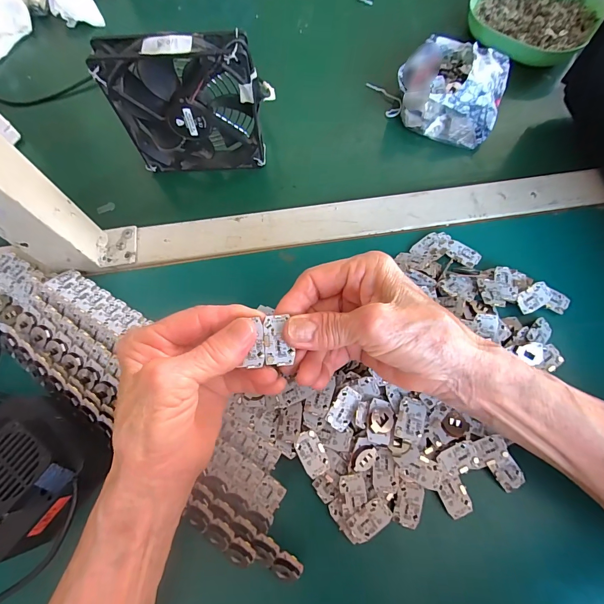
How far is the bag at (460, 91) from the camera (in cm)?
35.9
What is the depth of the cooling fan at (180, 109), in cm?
30.6
